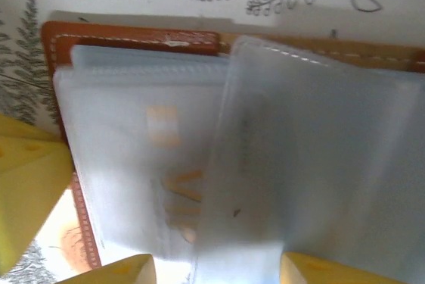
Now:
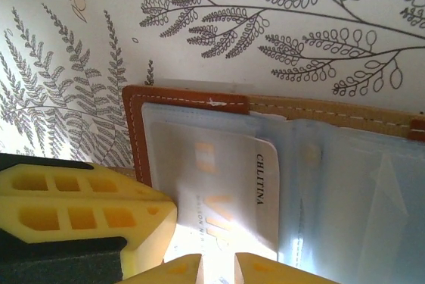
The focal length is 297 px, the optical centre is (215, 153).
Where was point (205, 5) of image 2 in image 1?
out of view
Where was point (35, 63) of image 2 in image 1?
out of view
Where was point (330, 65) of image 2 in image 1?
out of view
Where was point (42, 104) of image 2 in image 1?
out of view
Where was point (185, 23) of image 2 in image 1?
out of view
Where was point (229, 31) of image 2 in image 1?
out of view
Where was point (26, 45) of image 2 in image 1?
out of view
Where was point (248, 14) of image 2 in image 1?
out of view
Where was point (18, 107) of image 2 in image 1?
out of view
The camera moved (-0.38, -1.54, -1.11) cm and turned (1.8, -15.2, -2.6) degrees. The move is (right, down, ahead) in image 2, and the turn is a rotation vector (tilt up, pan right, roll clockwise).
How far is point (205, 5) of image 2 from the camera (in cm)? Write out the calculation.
Match in image 1: out of view, so can't triangulate
Depth ~ 9.2 cm
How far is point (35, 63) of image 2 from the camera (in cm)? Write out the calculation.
Match in image 1: out of view, so can't triangulate
Depth ~ 15.8 cm
